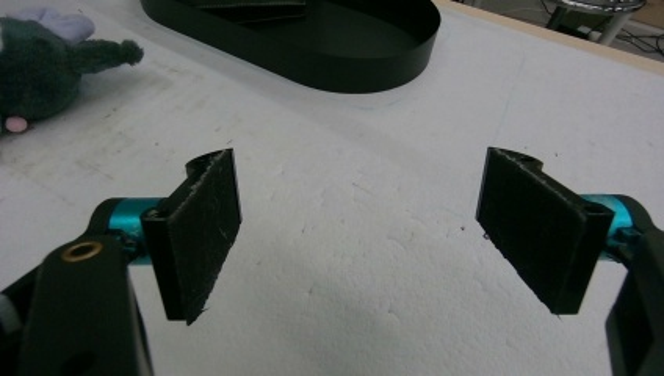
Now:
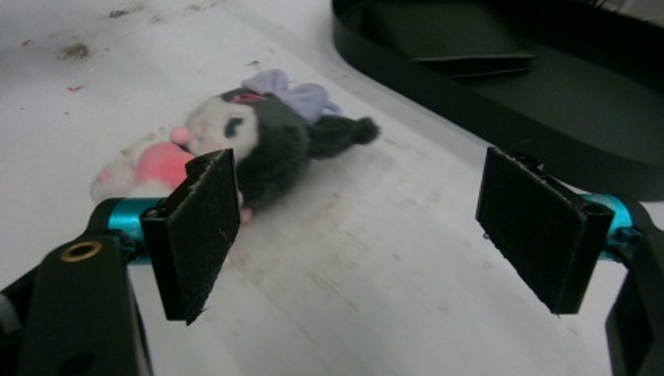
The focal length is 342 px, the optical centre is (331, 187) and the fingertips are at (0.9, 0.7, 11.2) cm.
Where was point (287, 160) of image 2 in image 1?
[42, 67]
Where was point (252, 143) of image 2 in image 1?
out of view
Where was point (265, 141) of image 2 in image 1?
[11, 48]
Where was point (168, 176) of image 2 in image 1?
out of view
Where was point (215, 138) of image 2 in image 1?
out of view
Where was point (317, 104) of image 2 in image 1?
[76, 28]
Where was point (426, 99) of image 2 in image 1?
[212, 39]
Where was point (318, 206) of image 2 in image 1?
[97, 117]
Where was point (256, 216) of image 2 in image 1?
[33, 128]
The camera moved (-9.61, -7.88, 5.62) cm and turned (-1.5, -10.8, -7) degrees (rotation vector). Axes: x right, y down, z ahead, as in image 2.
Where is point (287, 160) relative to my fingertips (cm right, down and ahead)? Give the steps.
Same point in image 1: (42, 67)
Lens distortion: small
Corrected for the turn = (42, 67) rotated by (1.5, 10.8, 7) degrees = (151, 45)
Shift in x = 151 − 287 = -136 px
Pixels from centre = 151 − 331 = -180 px
Depth = (focal length × move right − pixels from centre × move ahead) ÷ shift = (342 × (-9.61) − (-180) × 5.62) ÷ (-136) = (-3286.62 − (-1011.6)) ÷ (-136) = -2275.02 ÷ (-136) = 16.7 cm
Right of the camera = (x − centre x) × depth ÷ focal length = (287 − 331) × 16.7 ÷ 342 = -2.1 cm
Down from the camera = (y − centre y) × depth ÷ focal length = (160 − 187) × 16.7 ÷ 342 = -1.3 cm
From the fingertips = (right, down, depth) − fingertips = (-2.1, -1.3, 16.7) − (0.9, 0.7, 11.2) = (-3.0, -2.0, 5.5) cm
Between the fingers? no
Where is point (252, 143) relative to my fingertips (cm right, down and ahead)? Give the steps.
Same point in image 1: out of view, so can't triangulate
Estimated depth ≈ 15.3 cm
Right of the camera = (x − centre x) × depth ÷ focal length = (252 − 331) × 15.3 ÷ 342 = -3.5 cm
Down from the camera = (y − centre y) × depth ÷ focal length = (143 − 187) × 15.3 ÷ 342 = -2.0 cm
From the fingertips = (right, down, depth) − fingertips = (-3.5, -2.0, 15.3) − (0.9, 0.7, 11.2) = (-4.4, -2.7, 4.1) cm
Between the fingers? no
